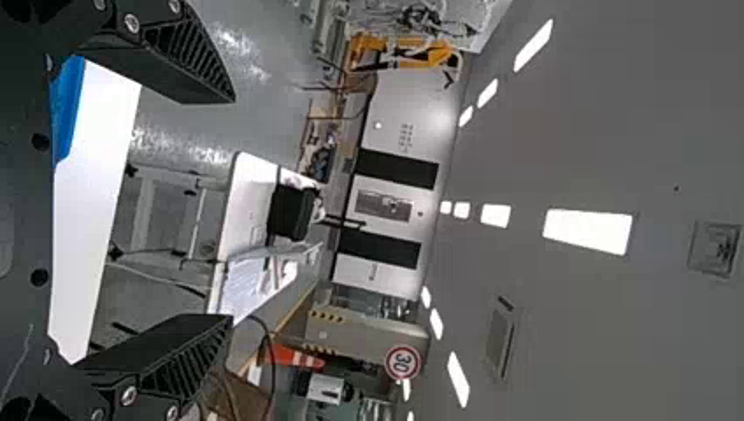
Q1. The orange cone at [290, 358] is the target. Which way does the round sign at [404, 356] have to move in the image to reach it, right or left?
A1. left

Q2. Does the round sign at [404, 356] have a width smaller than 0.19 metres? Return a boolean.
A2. false

